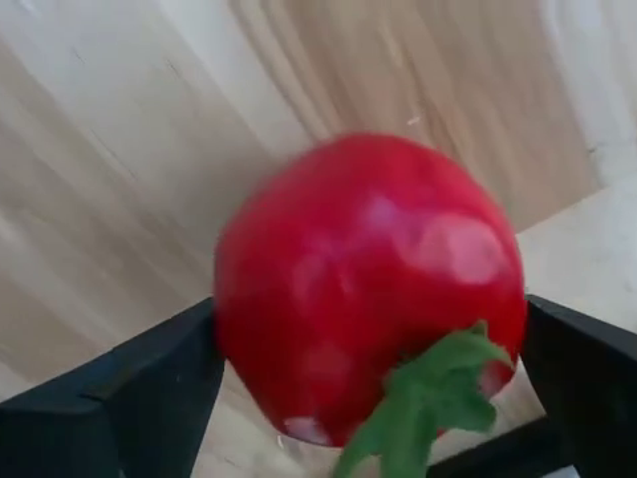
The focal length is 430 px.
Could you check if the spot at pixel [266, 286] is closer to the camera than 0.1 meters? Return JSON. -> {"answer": true}
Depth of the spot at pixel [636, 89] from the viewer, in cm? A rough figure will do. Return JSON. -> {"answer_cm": 11}
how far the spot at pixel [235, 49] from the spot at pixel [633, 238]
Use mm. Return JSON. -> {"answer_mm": 134}
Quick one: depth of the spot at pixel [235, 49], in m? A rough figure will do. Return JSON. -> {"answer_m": 0.11}
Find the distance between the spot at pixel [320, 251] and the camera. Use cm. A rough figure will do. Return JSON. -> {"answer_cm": 8}
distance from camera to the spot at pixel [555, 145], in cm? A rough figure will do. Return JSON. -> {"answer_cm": 12}
